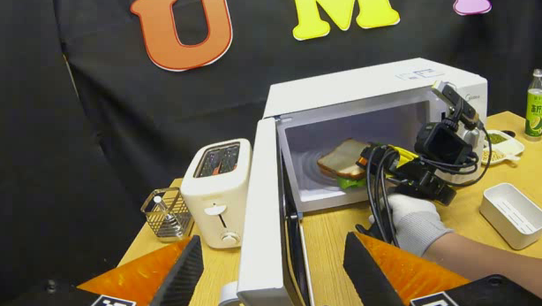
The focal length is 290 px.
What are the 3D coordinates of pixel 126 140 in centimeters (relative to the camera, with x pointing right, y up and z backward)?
(-44.0, 3.3, -78.0)

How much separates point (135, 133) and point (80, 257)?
46.9 cm

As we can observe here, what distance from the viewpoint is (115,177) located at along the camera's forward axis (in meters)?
0.772

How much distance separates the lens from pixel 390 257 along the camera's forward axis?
0.118 meters

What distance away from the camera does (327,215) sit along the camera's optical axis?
1.710 feet

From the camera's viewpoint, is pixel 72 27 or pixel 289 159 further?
pixel 72 27

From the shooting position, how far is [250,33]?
0.711 metres

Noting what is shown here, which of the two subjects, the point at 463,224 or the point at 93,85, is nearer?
the point at 463,224

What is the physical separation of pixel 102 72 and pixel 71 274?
26.73 inches

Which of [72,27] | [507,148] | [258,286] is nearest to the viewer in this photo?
[258,286]

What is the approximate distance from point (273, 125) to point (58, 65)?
670mm

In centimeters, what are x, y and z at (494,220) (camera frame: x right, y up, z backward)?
(36.4, -14.2, -34.6)

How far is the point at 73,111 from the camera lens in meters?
0.651

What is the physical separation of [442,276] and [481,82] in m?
0.423

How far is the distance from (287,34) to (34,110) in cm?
74.0

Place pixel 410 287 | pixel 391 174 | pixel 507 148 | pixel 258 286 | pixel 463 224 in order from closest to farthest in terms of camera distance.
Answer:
pixel 410 287 < pixel 258 286 < pixel 391 174 < pixel 463 224 < pixel 507 148

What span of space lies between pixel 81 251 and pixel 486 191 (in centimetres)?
98.8

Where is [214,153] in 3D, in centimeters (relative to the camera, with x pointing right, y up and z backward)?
(-11.1, -0.2, -54.2)

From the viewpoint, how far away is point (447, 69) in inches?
18.21

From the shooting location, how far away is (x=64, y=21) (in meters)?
0.600

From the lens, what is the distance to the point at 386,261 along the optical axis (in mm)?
115

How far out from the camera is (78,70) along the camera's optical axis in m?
0.662

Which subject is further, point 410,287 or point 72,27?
point 72,27
